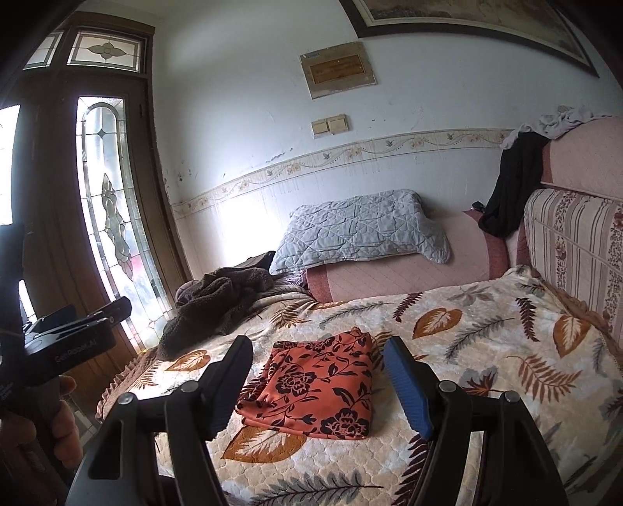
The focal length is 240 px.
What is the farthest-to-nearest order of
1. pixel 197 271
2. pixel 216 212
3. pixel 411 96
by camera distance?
pixel 197 271, pixel 216 212, pixel 411 96

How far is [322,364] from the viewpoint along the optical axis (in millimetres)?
472

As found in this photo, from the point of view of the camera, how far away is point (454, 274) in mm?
749

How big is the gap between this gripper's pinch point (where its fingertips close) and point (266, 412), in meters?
0.322

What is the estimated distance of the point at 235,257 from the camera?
1.353 metres

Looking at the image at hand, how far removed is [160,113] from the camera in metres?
1.079

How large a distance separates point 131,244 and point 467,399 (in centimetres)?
140.7

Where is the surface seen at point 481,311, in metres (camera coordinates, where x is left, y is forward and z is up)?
(-0.465, 0.551, -0.105)

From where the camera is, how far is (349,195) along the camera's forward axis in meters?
1.068

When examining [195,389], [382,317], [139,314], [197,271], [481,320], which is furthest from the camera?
[197,271]

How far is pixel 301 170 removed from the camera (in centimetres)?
108.0

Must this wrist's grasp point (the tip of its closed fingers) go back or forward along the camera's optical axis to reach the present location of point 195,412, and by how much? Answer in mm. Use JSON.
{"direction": "back", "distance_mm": 61}

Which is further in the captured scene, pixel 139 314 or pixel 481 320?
pixel 139 314

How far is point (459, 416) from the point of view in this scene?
6.2 cm

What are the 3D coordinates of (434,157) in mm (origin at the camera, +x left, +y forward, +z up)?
(-537, 895, 533)

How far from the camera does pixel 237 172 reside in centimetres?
116.3

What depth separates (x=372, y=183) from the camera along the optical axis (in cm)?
101.7

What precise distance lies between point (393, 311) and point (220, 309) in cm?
59.2

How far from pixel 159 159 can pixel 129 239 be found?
1.842ft

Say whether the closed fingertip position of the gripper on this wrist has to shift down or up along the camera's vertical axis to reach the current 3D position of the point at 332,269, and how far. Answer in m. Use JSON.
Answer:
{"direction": "up", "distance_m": 0.055}

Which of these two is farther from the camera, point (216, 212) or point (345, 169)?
point (216, 212)

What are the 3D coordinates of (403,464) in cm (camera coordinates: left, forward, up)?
(-13.1, 25.6, -28.5)

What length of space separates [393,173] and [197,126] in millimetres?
1147

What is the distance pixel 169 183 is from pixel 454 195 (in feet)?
5.300

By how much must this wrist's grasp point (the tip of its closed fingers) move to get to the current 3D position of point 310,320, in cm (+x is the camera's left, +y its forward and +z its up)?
(1.9, 64.6, -11.4)

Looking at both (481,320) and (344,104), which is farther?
(344,104)

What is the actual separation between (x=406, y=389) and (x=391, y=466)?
0.303 metres
